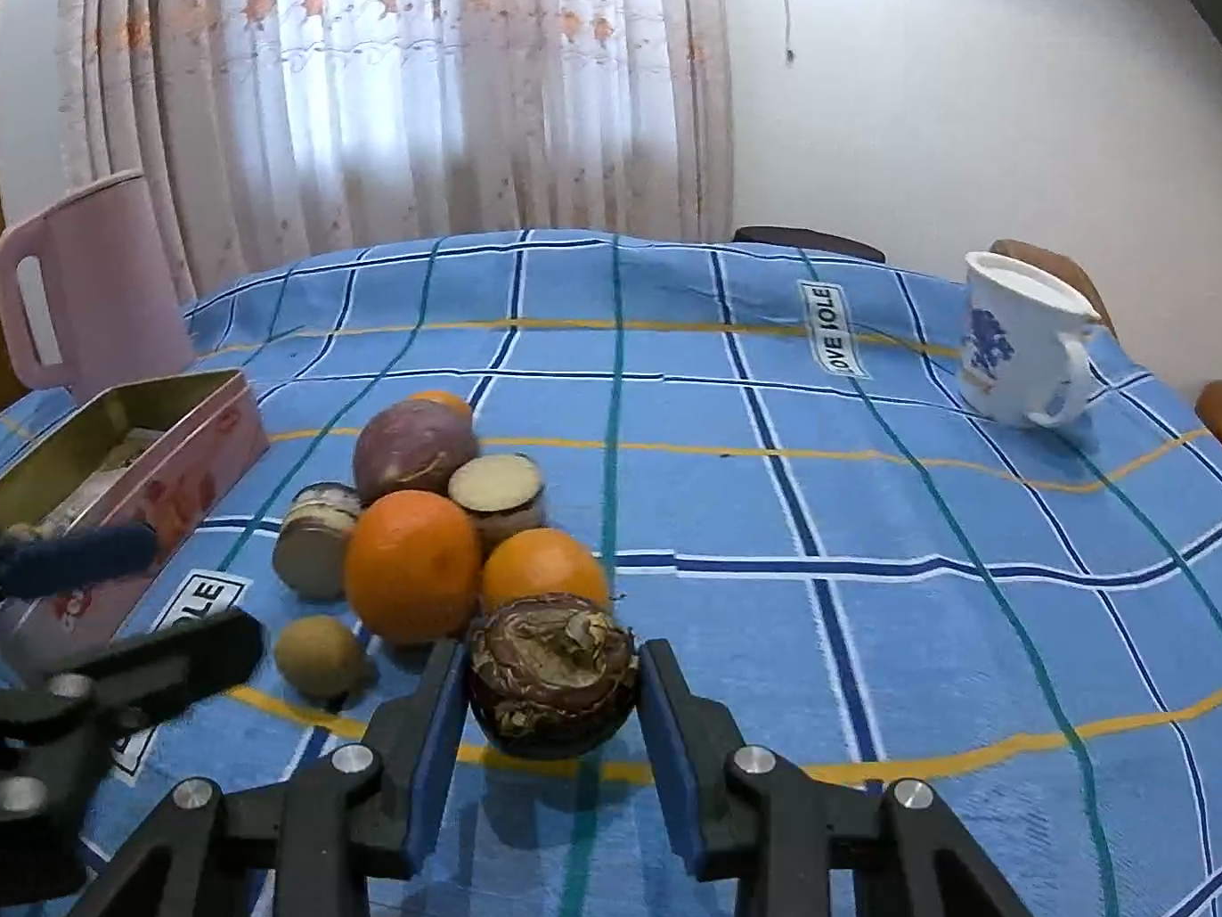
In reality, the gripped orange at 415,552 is 4.1 cm wide.
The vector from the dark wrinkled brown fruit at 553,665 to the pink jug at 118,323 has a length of 50.5 cm.
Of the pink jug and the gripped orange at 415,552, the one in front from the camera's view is the gripped orange.
